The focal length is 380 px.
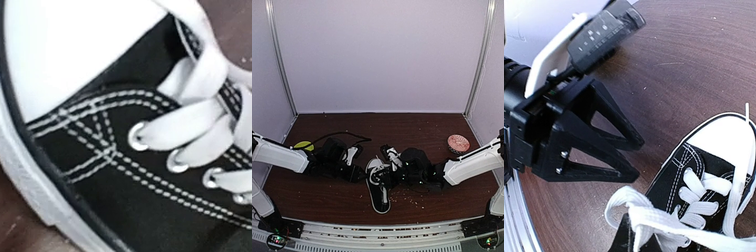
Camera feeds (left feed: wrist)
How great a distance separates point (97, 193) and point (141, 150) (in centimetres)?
1.9

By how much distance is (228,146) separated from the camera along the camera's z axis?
0.120 metres

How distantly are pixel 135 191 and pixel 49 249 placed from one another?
4.3 cm

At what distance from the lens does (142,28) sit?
0.379 ft

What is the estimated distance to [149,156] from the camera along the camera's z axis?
120mm

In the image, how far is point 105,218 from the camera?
0.119 m

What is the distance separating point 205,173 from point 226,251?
37 millimetres

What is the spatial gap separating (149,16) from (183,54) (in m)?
0.017

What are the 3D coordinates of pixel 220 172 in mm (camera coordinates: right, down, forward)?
(33, 16, 127)

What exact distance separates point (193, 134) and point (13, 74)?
5.8 cm

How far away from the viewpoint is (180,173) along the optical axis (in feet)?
0.413

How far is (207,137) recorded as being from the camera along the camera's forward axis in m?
0.118

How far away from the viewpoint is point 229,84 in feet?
0.402

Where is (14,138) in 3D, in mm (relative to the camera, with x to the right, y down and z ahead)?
(-33, 4, 109)

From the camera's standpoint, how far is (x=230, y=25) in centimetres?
20.3

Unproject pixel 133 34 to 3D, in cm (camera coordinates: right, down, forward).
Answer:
(0.2, -2.8, 11.4)

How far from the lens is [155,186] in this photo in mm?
124
